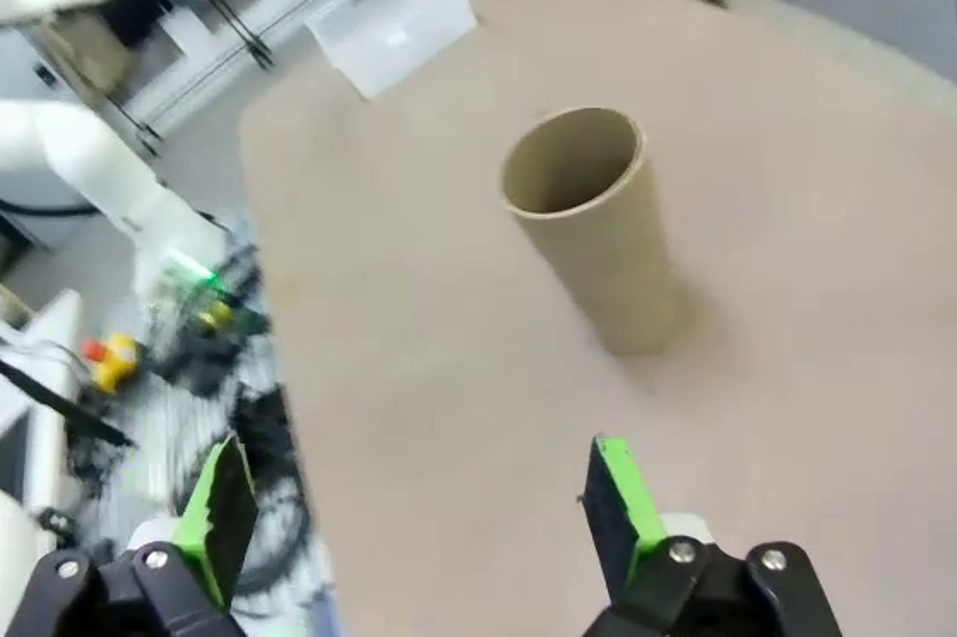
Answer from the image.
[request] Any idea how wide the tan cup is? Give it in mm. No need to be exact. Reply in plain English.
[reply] 70 mm or so.
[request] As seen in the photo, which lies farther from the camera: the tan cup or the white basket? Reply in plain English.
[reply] Probably the white basket.
